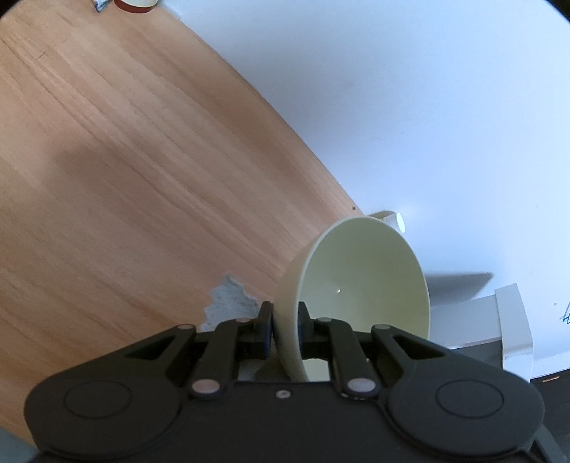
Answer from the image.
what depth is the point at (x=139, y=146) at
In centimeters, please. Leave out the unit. 21.3
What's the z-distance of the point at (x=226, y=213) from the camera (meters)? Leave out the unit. 0.275
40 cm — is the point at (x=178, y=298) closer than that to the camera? yes
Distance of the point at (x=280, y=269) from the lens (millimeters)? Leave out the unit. 314
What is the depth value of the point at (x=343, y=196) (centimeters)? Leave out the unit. 47.6
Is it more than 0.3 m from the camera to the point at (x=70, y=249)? no
